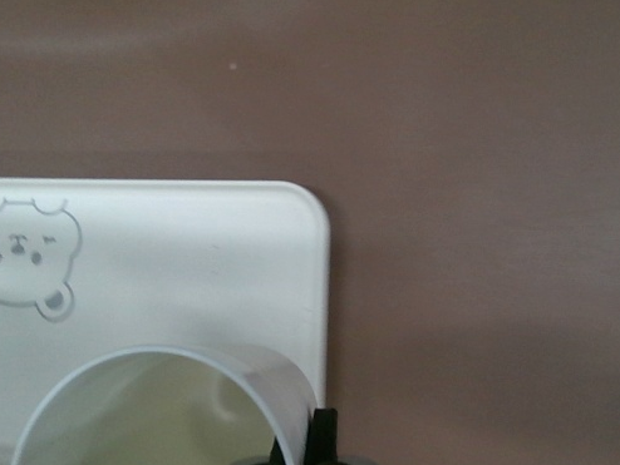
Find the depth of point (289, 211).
About 32.8 cm
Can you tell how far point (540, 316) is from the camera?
About 29.6 cm
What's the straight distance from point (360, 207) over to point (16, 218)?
About 25.5 cm
